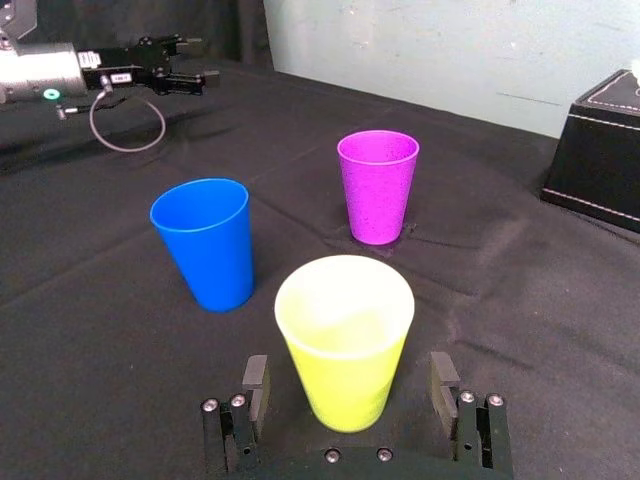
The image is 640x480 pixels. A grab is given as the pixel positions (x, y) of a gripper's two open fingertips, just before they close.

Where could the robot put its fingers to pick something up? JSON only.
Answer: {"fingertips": [[325, 178], [429, 179]]}

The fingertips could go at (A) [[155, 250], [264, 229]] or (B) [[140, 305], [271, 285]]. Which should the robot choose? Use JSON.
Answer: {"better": "A", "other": "misses"}

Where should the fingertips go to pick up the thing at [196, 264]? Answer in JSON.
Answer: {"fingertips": [[147, 253], [268, 221]]}

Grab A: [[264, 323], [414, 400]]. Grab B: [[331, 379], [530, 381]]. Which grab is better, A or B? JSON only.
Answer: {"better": "A", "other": "finger_hits_object"}

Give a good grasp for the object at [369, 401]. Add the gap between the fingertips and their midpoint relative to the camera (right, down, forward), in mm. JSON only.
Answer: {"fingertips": [[261, 342], [431, 339]], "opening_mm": 85, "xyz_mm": [11, 47, 196]}

